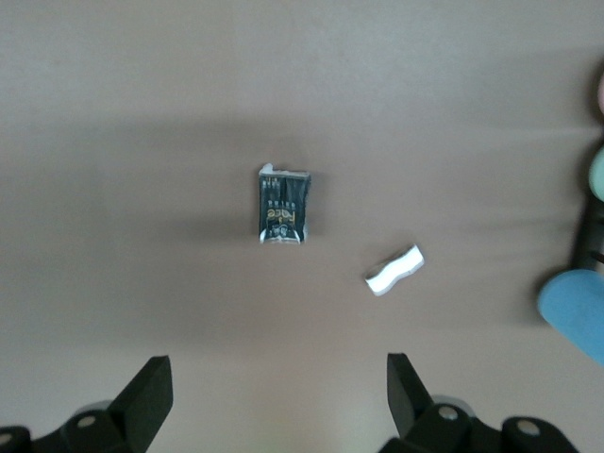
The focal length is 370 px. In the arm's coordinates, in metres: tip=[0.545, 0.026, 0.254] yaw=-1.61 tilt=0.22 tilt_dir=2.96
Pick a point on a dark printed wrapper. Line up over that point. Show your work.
Dark printed wrapper: at (284, 189)
Where the gripper would land: (298, 213)
Offset right in the picture: about -0.013 m
Offset up in the picture: about 0.026 m
Picture right, in the arm's axes = (cos(yaw), sin(yaw)) = (cos(-1.61), sin(-1.61)) = (-0.039, -0.999)
Picture up, in the arm's axes = (-sin(yaw), cos(yaw)) = (0.999, -0.039)
Move = offset right * picture right + offset up * picture up = -0.013 * (-0.039, -0.999) + 0.026 * (0.999, -0.039) = (0.026, 0.012) m
Target = tip + move = (0.545, 0.026) + (0.026, 0.012) = (0.571, 0.038) m
Distance to move = sqrt(0.026^2 + 0.012^2) = 0.029 m
Lined up before moving (within 0.02 m)? 0.029 >= 0.02, so no
